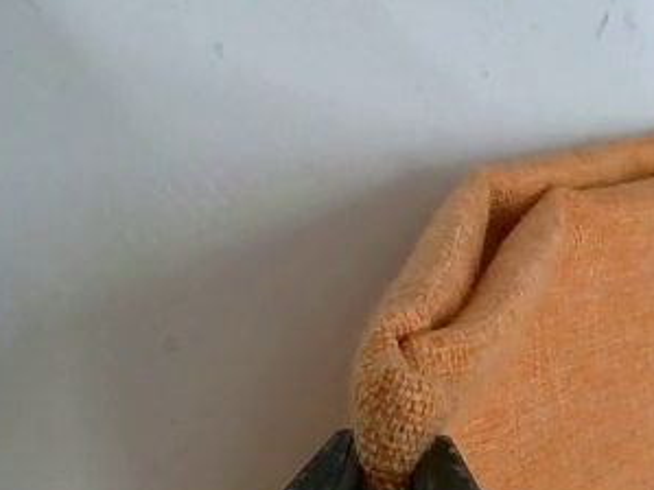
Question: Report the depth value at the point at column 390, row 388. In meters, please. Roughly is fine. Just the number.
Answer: 0.14

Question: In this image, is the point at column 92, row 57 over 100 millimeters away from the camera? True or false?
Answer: True

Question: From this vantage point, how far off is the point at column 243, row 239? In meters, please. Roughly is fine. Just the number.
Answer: 0.22

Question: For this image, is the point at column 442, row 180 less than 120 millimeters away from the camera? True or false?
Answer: False

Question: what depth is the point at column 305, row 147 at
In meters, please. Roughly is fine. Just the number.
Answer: 0.24

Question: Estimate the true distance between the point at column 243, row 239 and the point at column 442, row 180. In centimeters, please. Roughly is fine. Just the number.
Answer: 8

